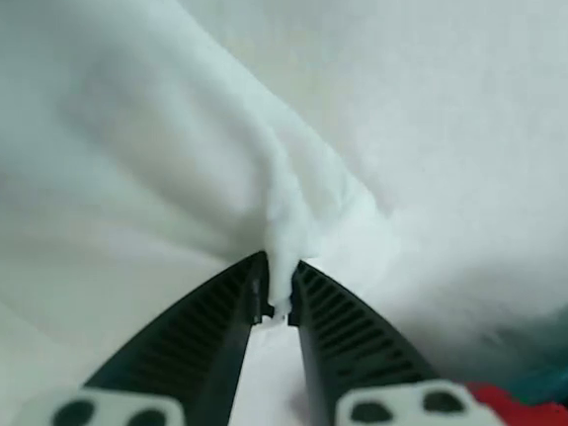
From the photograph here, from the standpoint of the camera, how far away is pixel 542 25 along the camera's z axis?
111mm

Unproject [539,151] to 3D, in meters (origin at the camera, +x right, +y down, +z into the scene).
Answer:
(0.074, -0.018, 0.127)

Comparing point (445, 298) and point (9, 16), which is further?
point (445, 298)

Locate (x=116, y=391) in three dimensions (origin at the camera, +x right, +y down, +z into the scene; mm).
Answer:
(-30, 32, 81)

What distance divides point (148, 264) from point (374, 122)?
0.090 m

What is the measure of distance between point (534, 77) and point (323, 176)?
0.063m

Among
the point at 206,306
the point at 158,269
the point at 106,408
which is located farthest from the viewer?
the point at 158,269

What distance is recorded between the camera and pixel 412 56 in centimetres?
11.7

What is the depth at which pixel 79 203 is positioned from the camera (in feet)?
0.482

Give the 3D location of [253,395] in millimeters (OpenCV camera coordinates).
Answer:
(-12, 74, 184)

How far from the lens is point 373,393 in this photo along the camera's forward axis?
0.256ft

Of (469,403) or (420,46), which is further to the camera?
(420,46)

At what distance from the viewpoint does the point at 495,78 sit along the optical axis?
0.388 ft

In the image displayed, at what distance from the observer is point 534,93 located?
0.119 m

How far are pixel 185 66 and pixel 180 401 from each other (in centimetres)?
8.3

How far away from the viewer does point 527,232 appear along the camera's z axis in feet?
0.456

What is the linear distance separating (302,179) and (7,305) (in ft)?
0.406

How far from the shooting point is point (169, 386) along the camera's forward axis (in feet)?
0.273

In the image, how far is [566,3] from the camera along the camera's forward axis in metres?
0.108

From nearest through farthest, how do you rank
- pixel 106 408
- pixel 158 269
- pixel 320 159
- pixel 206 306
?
pixel 106 408
pixel 206 306
pixel 320 159
pixel 158 269

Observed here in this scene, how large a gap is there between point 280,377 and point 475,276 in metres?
0.084

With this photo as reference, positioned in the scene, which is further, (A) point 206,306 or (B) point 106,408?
(A) point 206,306

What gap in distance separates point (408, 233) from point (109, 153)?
96mm
